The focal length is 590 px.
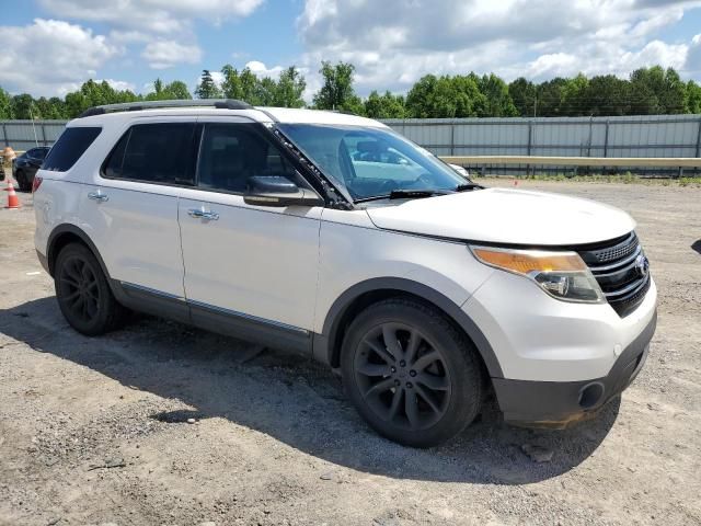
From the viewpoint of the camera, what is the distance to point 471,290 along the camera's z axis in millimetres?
2938

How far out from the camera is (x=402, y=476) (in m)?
3.07

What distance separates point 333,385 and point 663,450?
2080 mm

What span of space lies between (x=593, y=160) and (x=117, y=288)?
21.6m

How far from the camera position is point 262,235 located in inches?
146

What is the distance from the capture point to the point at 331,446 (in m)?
3.37

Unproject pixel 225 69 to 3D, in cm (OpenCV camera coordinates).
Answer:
(-1296, -1998, 6103)

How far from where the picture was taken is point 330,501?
2875mm

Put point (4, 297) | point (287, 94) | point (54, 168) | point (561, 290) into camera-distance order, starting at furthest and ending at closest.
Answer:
point (287, 94) → point (4, 297) → point (54, 168) → point (561, 290)

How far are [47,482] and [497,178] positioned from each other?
23.4 m

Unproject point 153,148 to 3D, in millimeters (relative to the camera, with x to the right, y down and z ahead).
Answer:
(-1510, -879, 4535)

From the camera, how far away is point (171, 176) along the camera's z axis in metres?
4.34

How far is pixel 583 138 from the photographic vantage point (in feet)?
93.7

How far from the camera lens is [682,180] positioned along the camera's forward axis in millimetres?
20000

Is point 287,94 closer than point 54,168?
No

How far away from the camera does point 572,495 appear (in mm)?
2916

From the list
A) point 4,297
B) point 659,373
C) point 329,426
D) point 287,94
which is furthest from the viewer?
point 287,94

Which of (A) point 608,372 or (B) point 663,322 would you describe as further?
(B) point 663,322

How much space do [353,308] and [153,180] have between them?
2.00 meters

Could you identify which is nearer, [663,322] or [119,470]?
[119,470]

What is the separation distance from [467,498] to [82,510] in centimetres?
186

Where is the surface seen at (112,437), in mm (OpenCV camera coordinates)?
(-1405, 1030, 3482)

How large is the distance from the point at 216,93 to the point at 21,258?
6269cm
